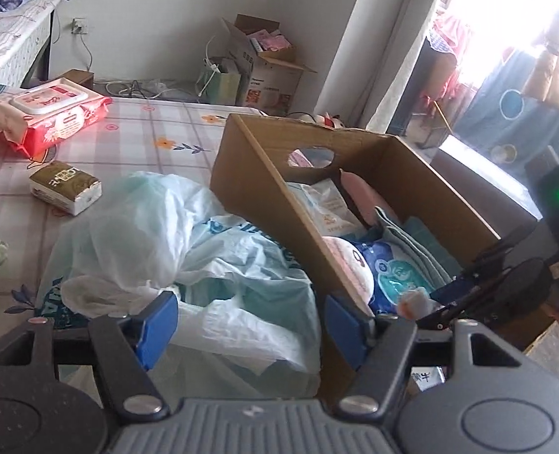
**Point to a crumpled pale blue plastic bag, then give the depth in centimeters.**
column 159, row 232, 24.3 centimeters

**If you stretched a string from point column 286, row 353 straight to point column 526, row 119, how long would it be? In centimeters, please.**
244.1

